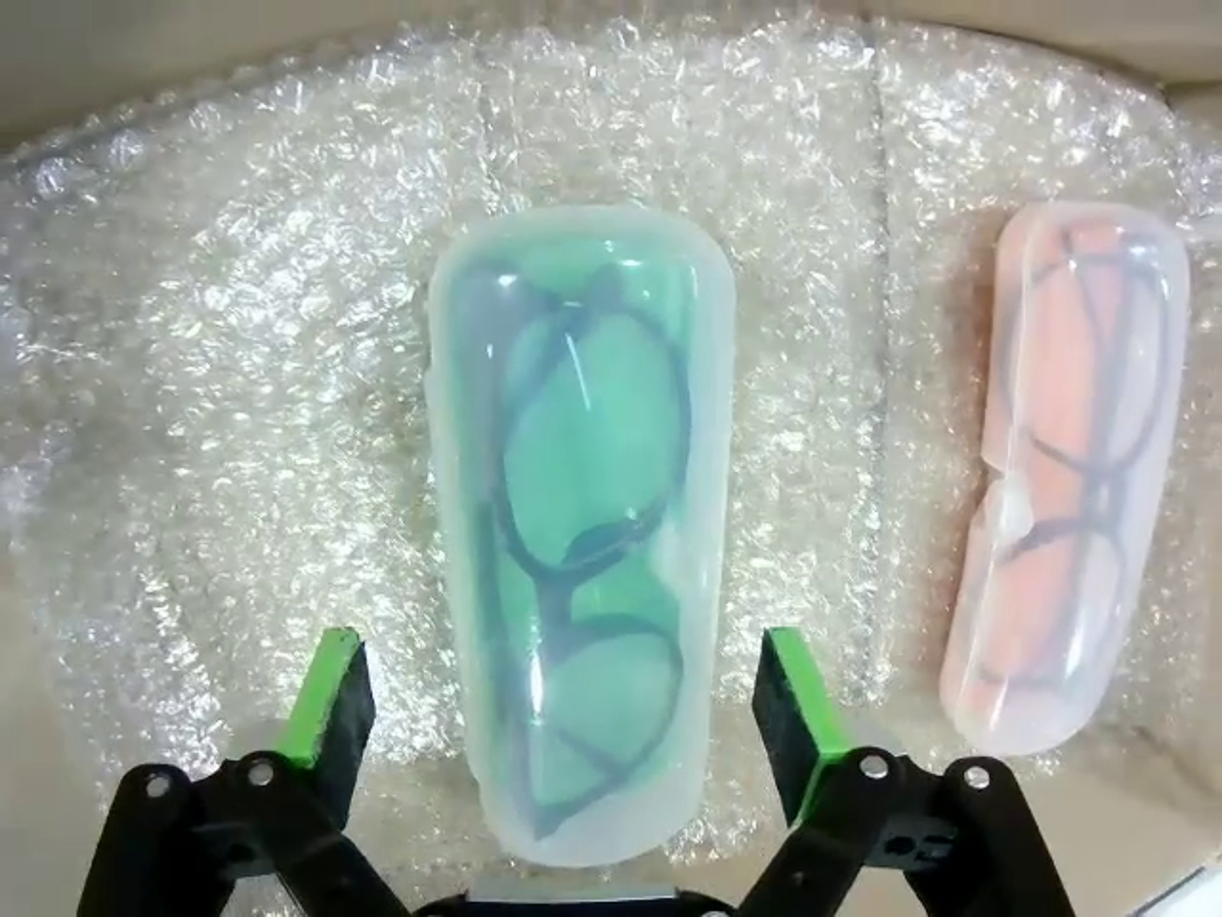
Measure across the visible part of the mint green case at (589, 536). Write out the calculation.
True size ≈ 6.5 cm
Endpoints: (445, 536), (722, 536)
Size in pixels = 722 − 445 = 277 px
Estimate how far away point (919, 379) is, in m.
0.162
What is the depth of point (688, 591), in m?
0.161
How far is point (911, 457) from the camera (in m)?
0.168
